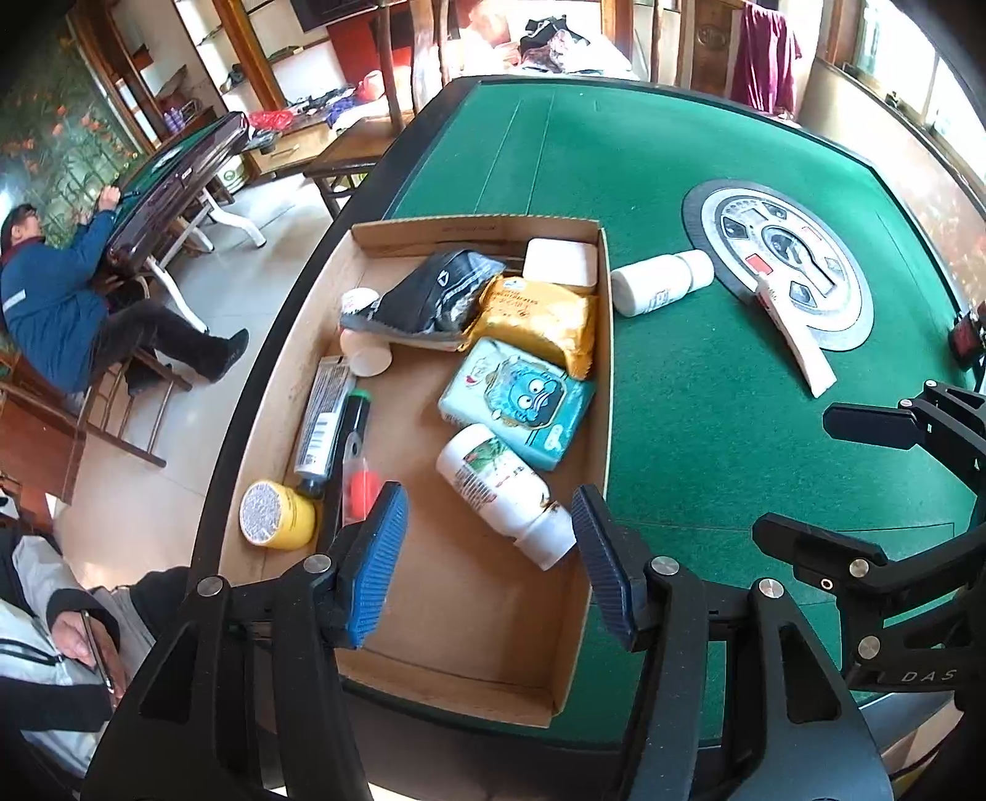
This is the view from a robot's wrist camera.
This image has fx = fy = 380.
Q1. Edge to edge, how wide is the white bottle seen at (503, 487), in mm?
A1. 34 mm

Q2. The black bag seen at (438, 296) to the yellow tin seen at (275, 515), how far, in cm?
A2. 15.8 cm

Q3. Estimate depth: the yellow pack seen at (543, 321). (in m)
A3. 0.214 m

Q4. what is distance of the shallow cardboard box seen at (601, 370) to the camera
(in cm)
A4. 20.0 cm

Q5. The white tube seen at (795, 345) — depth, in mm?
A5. 203 mm

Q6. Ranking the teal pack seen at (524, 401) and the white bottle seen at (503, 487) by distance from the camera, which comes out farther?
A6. the teal pack

